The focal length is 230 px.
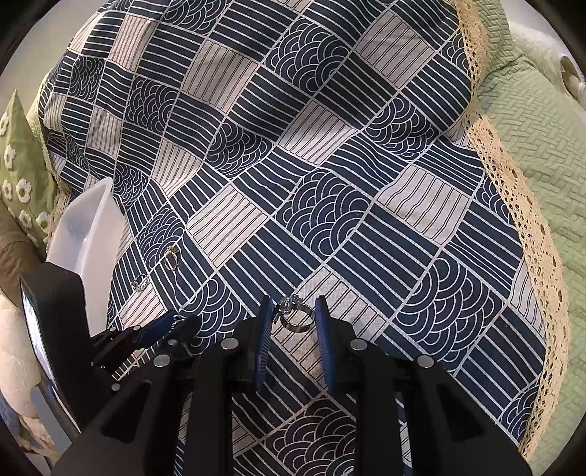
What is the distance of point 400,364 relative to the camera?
0.066 m

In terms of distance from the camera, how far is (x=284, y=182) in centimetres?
23.6

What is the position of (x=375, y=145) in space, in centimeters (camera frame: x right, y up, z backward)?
(9.5, 11.0, -22.6)

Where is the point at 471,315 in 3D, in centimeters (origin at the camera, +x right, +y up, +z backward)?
(14.0, -5.6, -12.8)

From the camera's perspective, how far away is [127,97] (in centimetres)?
19.3

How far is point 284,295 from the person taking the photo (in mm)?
187

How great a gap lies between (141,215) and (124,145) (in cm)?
11.8

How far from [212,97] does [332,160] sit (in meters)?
0.164

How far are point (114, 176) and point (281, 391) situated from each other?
396 millimetres

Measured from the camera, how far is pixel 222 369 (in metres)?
0.063

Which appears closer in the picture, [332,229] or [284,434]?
[284,434]

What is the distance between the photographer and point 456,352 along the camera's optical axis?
0.411 feet

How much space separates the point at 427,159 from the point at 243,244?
0.710ft

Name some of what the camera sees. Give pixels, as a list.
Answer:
- silver stone ring (297, 316)

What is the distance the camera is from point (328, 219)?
0.681 feet

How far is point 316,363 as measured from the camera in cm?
15.7

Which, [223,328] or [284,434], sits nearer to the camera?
[284,434]
